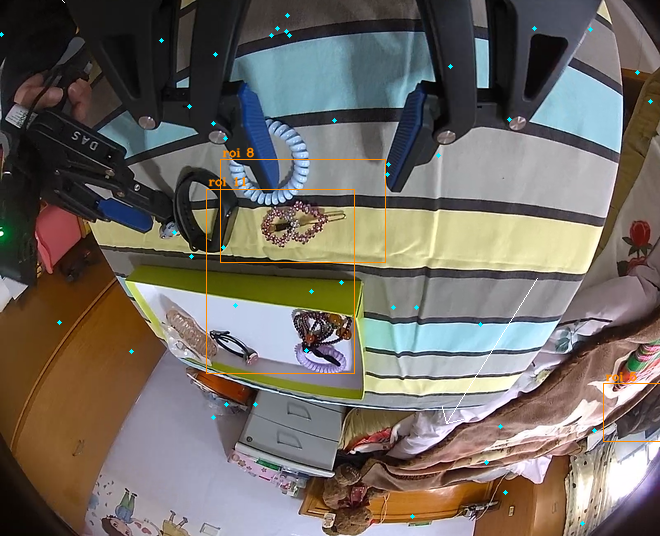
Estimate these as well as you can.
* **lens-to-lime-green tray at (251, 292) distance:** 18.5 centimetres
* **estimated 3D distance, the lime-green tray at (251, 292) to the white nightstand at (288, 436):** 92.8 centimetres
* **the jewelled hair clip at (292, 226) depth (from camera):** 16.2 centimetres
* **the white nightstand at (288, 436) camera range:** 79.2 centimetres
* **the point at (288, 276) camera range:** 20.0 centimetres
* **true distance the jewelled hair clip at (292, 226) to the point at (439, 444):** 73.5 centimetres
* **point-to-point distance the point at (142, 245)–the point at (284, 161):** 21.1 centimetres
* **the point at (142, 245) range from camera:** 22.9 centimetres
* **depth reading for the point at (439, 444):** 51.4 centimetres
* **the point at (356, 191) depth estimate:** 14.7 centimetres
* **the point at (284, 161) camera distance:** 14.6 centimetres
